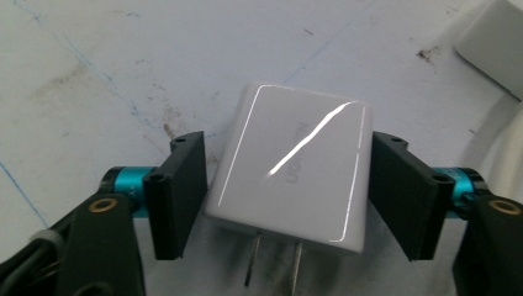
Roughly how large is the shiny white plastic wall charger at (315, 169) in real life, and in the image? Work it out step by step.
Physical size ≈ 4.5 cm
Endpoints: (223, 153), (368, 179)
Size in pixels = √((368 − 223)² + (179 − 153)²) = 147 px
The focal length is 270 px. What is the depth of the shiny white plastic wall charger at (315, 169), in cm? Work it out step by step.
Distance from the camera = focal length × physical size ÷ size in pixels = 270 × 4.5 ÷ 147 = 8.3 cm
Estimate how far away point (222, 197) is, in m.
0.08
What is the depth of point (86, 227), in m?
0.06
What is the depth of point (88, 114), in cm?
12.0
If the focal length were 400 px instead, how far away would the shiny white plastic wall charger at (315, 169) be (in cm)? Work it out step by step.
Distance from the camera = focal length × physical size ÷ size in pixels = 400 × 4.5 ÷ 147 = 12.2 cm
